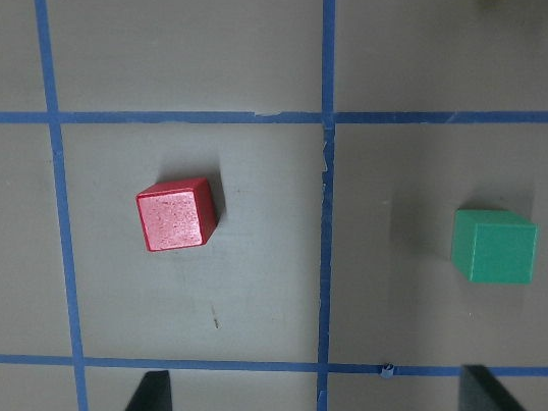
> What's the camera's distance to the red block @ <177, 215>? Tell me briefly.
375 mm or so.
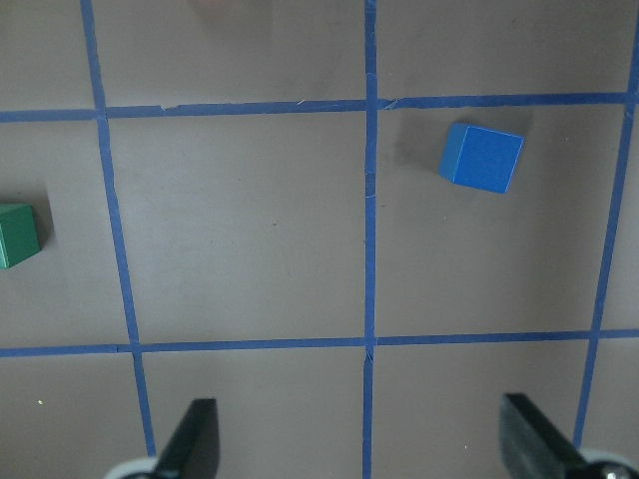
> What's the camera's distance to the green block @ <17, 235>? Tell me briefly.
423 mm or so.
